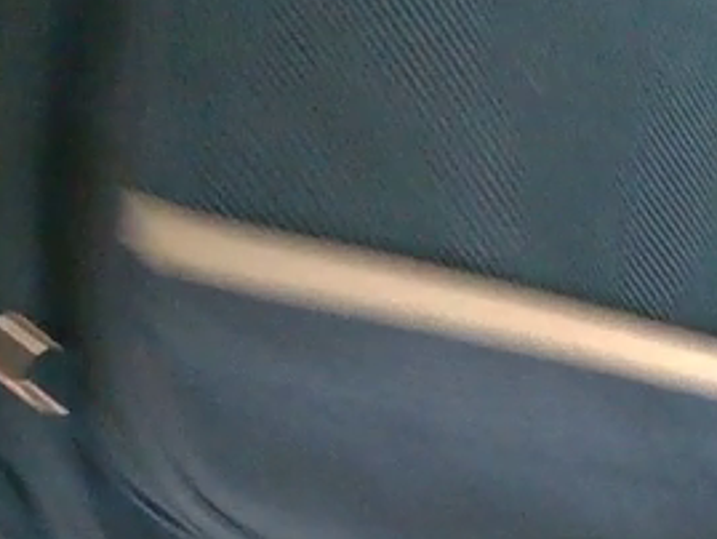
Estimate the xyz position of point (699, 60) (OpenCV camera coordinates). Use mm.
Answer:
(82, -50, 265)

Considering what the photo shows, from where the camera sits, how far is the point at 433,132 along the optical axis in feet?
0.705

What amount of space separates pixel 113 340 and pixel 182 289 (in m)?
0.015

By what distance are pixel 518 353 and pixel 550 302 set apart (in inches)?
0.58

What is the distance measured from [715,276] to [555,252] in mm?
52

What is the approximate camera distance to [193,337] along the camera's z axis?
182 millimetres

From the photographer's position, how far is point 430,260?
20.9 cm

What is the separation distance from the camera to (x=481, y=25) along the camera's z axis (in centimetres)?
22.6

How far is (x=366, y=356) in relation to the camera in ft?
0.648

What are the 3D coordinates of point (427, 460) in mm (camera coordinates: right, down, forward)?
(13, 38, 203)

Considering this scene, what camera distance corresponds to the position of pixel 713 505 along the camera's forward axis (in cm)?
24.2

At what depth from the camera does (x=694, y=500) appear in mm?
239

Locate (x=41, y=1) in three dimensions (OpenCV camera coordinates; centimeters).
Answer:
(-5.9, -4.9, 19.3)

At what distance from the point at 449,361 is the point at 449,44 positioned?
0.065m

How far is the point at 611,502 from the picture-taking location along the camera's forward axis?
0.227m

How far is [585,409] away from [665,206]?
0.185ft

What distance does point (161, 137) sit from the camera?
7.34 inches

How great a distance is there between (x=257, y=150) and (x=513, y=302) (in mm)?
63
